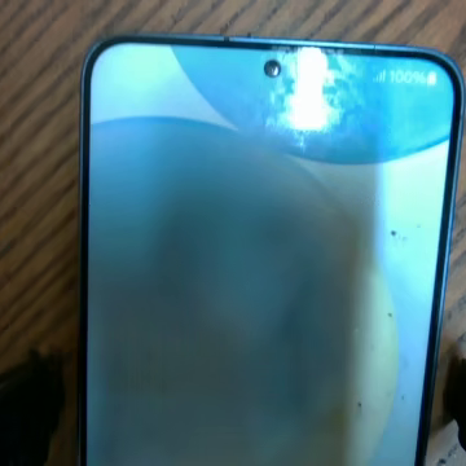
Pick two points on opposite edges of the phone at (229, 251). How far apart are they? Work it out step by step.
Actual size ≈ 7.6 cm
Endpoints: (81, 250), (449, 253)
Size in pixels = √((449 − 81)² + (253 − 250)²) = 368 px
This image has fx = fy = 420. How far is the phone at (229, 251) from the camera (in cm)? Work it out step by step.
Distance from the camera = focal length × actual size ÷ size in pixels = 420 × 7.6 ÷ 368 = 8.7 cm
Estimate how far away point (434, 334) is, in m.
0.09
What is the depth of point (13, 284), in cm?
9.7
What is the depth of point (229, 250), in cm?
8.6
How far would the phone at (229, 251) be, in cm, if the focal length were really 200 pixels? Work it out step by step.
Distance from the camera = focal length × actual size ÷ size in pixels = 200 × 7.6 ÷ 368 = 4.1 cm
